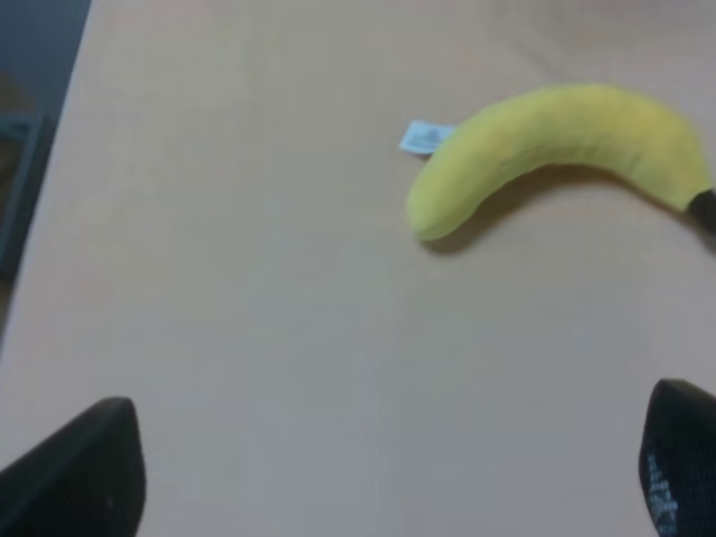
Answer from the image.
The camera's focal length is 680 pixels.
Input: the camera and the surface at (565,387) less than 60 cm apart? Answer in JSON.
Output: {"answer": true}
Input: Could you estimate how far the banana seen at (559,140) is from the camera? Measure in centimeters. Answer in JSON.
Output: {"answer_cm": 37.8}
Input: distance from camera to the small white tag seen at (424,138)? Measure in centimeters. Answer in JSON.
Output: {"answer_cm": 42.6}
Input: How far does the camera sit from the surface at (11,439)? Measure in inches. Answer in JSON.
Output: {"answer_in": 15.3}
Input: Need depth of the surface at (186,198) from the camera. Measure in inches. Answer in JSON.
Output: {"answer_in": 16.7}
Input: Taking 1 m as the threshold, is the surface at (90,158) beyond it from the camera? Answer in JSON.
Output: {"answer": false}
